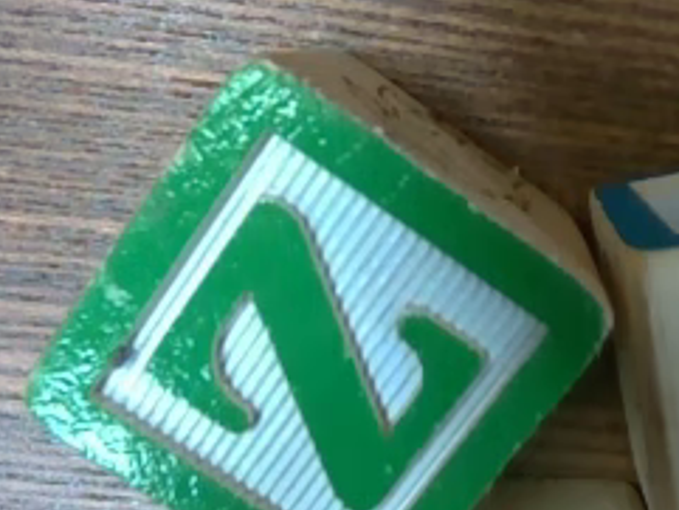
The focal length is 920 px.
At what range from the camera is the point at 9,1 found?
0.092 meters

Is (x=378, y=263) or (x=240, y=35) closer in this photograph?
(x=378, y=263)

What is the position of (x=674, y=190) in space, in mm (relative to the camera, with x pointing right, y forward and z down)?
(29, 76, -6)

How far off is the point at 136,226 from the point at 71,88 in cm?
3.6

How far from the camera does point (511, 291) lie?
0.194 feet

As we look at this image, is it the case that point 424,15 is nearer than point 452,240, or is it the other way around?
point 452,240

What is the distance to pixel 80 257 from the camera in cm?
9.7

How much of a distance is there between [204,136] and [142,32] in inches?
1.36

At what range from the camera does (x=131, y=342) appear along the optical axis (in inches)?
2.55

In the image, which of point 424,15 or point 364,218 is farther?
point 424,15

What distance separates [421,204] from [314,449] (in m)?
0.019

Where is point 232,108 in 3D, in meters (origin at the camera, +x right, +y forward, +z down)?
(-0.006, 0.060, -0.009)

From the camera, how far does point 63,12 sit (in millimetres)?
92

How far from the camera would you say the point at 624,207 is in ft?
0.241

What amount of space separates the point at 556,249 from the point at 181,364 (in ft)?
0.086

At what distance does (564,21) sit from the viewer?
0.083m

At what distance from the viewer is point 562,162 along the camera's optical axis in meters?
0.086

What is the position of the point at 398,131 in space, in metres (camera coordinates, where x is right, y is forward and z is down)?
(0.004, 0.064, -0.009)

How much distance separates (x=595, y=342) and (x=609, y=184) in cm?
2.9

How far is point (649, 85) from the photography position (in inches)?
3.27
